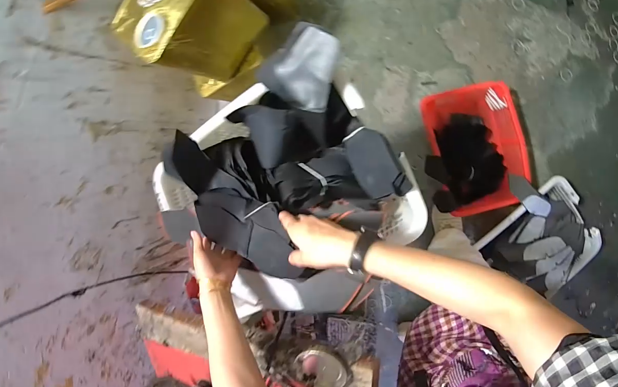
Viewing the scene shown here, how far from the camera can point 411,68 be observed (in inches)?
38.68

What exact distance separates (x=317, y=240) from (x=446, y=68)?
34.13 inches

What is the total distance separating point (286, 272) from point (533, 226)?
87.6 cm

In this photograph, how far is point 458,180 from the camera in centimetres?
90.7

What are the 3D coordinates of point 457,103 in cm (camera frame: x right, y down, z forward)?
(46.6, -29.5, 90.6)

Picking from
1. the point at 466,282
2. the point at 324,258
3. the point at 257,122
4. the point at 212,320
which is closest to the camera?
the point at 466,282

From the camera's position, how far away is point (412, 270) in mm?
316

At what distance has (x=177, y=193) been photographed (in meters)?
0.642

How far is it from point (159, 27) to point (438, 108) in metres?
0.842

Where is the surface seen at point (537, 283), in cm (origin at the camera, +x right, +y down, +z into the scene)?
(76.1, 31.2, 83.7)

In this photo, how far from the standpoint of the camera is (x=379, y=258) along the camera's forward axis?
1.090 ft

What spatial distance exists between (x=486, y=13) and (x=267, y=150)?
93.9 cm

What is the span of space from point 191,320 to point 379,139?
0.460 m

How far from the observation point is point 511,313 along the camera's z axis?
0.247 m

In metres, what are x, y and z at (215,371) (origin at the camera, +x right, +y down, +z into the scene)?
(-0.138, 0.231, 0.364)

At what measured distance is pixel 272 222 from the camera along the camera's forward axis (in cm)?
48.6

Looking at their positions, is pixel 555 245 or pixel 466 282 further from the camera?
pixel 555 245

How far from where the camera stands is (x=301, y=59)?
0.439 metres

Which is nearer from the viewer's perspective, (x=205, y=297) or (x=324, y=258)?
(x=324, y=258)

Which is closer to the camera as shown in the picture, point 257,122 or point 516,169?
point 257,122

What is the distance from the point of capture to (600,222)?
831mm

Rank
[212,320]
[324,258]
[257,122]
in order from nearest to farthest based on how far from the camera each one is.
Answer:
[324,258]
[212,320]
[257,122]

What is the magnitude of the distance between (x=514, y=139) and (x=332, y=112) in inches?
27.15
